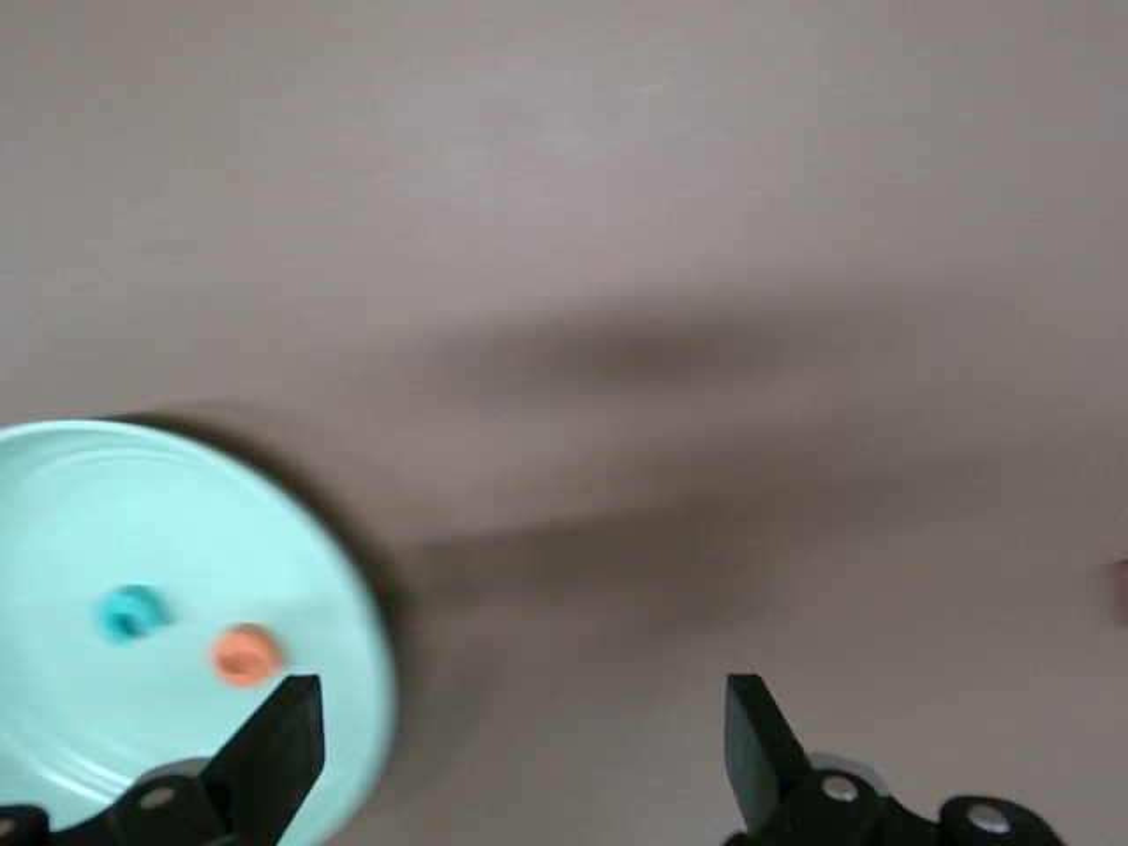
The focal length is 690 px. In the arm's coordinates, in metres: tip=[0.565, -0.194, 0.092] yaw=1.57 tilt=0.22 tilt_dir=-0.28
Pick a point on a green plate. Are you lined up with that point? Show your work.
Green plate: at (106, 513)
Where the gripper would land: (557, 520)
Error right in the image ≈ -0.172 m
Error up in the image ≈ 0.006 m
Image right, in the arm's axes = (cos(yaw), sin(yaw)) = (cos(1.57), sin(1.57)) = (0.001, 1.000)
Image up, in the arm's axes = (-sin(yaw), cos(yaw)) = (-1.000, 0.001)
Move = error right * image right + error up * image up = -0.172 * (0.001, 1.000) + 0.006 * (-1.000, 0.001) = (-0.006, -0.172) m
Goal = tip + move = (0.565, -0.194) + (-0.006, -0.172) = (0.559, -0.366) m
Length of the move = sqrt((-0.006)^2 + (-0.172)^2) = 0.172 m
Lined up (within 0.02 m)? 0.172 >= 0.02, so no
